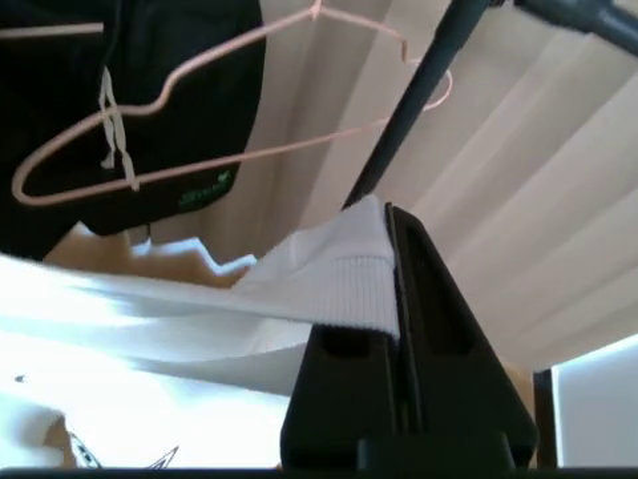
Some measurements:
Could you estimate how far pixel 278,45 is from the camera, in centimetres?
Pixel 278,45 sits about 78.2 centimetres away.
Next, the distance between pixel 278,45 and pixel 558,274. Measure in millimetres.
Estimated: 832 millimetres.
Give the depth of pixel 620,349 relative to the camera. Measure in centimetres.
115.0 centimetres or so.
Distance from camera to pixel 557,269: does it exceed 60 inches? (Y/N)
N
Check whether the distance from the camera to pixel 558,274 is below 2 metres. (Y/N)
Y
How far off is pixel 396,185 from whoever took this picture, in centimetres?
Its depth is about 96.5 centimetres.
